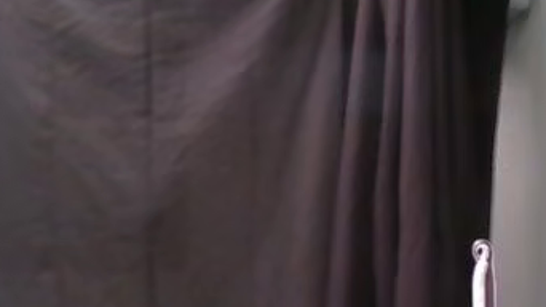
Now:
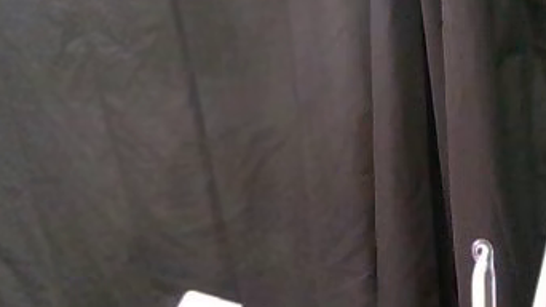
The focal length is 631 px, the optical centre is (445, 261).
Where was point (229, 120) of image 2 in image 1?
out of view
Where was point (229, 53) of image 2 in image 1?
[193, 298]
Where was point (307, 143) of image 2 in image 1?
out of view
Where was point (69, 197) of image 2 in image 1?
out of view
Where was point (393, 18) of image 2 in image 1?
[350, 294]
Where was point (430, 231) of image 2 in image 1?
out of view
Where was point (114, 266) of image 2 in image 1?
out of view
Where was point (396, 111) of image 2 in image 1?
out of view
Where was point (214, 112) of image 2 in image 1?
out of view
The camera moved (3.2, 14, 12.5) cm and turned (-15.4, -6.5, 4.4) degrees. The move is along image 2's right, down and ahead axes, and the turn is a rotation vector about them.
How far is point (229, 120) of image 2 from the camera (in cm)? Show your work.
Match in image 1: out of view, so can't triangulate
Estimated depth ≈ 113.1 cm
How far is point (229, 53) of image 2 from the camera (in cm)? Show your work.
Match in image 1: (193, 298)
Lens distortion: small
Without the rotation = (193, 298) rotated by (15.4, 6.5, -4.4) degrees = (267, 145)
Parallax in y = 145 - 53 = 92 px
Pixels from centre = 145 - 261 = -116 px
Depth = (focal length * move down - pixels from centre * move ahead) / parallax = (631 * 14 - (-116) * 12.5) / 92 = (8834 - (-1450)) / 92 = 10284 / 92 = 111.8 cm
